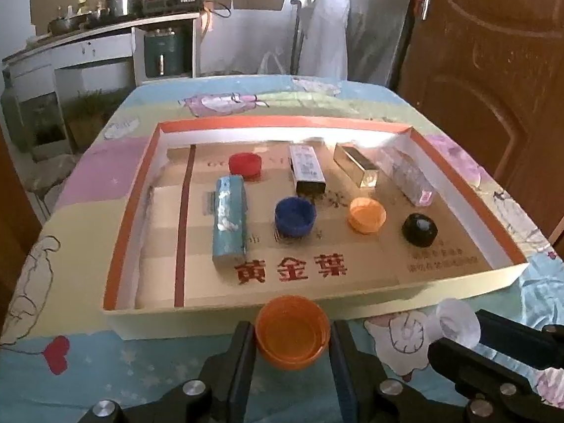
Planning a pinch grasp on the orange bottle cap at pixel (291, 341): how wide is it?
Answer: Maybe 2.9 centimetres.
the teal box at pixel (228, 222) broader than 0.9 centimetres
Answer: Yes.
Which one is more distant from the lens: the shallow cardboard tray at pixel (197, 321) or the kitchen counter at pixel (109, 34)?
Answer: The kitchen counter, by depth.
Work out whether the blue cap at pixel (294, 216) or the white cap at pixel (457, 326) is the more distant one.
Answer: The blue cap.
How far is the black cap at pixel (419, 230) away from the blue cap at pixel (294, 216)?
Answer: About 10.1 centimetres, straight-line.
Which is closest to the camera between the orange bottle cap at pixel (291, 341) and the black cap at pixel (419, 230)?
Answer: The orange bottle cap is in front.
